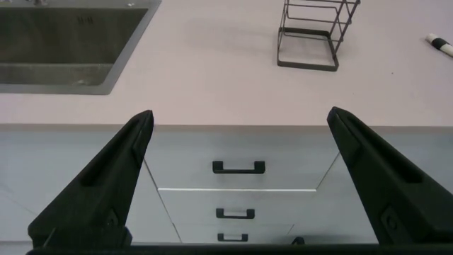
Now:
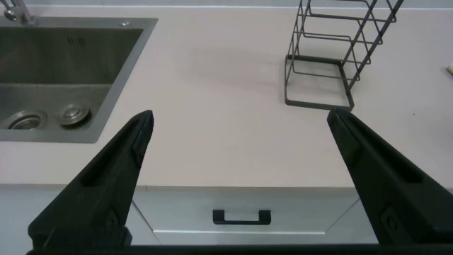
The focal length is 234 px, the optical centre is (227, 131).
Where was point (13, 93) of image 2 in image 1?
[24, 71]
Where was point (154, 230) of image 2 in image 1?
[159, 188]
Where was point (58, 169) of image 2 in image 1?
[76, 114]
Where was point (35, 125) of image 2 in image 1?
hidden
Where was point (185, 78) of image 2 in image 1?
[186, 46]
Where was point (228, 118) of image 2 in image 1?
[225, 76]
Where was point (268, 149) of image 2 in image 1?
[261, 99]
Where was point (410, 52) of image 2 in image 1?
[393, 26]
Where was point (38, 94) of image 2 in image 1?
[48, 72]
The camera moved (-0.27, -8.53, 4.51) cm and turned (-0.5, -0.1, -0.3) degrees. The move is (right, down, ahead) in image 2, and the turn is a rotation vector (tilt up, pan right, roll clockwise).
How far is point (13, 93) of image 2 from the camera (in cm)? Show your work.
In image 1: (24, 71)
Lens distortion: small
With the camera's turn undone = (24, 71) rotated by (0.5, 0.1, 0.3) degrees = (25, 68)
Disparity in y = 68 - 93 = -25 px
Pixels from centre = 68 - 131 = -63 px
Depth = (focal length · move down - pixels from centre · move ahead) / disparity = (234 · (-8.53) - (-63) · 4.51) / (-25) = (-1996.02 - (-284.13)) / (-25) = -1711.89 / (-25) = 68.5 cm
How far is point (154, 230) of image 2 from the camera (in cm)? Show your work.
In image 1: (159, 188)
Lens distortion: small
With the camera's turn undone = (159, 188) rotated by (0.5, 0.1, 0.3) degrees = (159, 185)
Disparity in y = 185 - 230 = -45 px
Pixels from centre = 185 - 131 = 54 px
Depth = (focal length · move down - pixels from centre · move ahead) / disparity = (234 · (-8.53) - 54 · 4.51) / (-45) = (-1996.02 - 243.54) / (-45) = -2239.56 / (-45) = 49.8 cm
